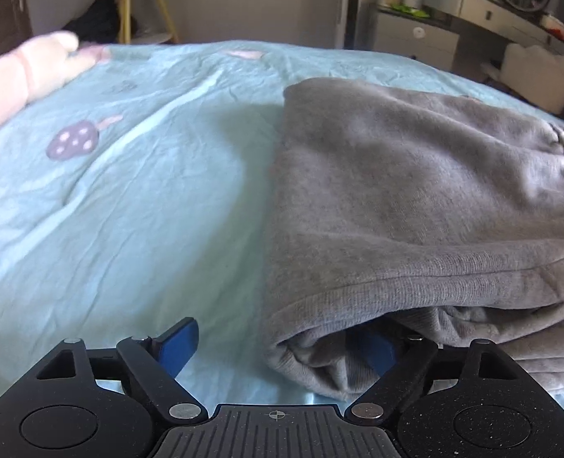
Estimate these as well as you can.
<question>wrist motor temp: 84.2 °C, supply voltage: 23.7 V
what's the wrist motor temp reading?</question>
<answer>84.2 °C</answer>
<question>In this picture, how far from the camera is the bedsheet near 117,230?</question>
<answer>0.212 m</answer>
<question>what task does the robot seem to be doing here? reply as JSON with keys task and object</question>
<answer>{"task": "handling or folding clothing", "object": "grey garment"}</answer>
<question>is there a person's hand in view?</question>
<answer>No, none visible.</answer>
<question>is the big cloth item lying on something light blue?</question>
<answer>Yes, the grey garment is lying on a light blue sheet.</answer>
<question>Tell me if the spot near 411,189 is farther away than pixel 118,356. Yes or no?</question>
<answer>Yes</answer>
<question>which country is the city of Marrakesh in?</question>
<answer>Morocco</answer>
